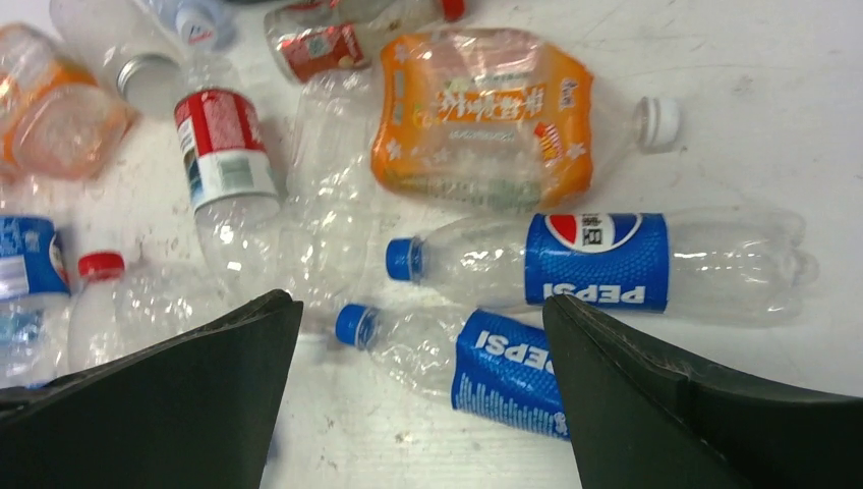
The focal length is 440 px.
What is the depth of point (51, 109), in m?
0.367
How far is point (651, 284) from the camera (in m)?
0.233
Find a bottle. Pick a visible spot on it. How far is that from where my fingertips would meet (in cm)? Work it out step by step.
Where the fingertips would meet: pixel (419, 298), depth ≈ 14.9 cm
Bottle: pixel (708, 264), depth ≈ 22.8 cm
Ahead = object depth - fingertip depth = 22.8 - 14.9 = 7.9 cm
Right of the fingertips ≈ 14.9 cm
Down from the fingertips ≈ -0.8 cm
Total distance = √(ahead² + right² + down²) = √(7.9² + 14.9² + (-0.8)²) = 16.9 cm
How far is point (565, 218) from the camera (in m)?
0.259
